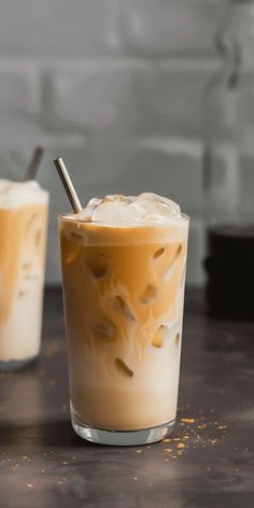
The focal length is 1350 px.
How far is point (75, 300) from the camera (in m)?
0.855
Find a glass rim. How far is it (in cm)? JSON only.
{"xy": [103, 223], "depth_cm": 83.8}
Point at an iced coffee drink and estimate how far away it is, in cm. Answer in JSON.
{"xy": [124, 316], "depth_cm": 84.4}
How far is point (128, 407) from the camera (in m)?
0.859
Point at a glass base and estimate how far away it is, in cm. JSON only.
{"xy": [123, 435], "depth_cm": 86.2}
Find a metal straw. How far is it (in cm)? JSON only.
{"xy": [68, 184], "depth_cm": 86.4}
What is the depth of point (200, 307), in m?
1.281
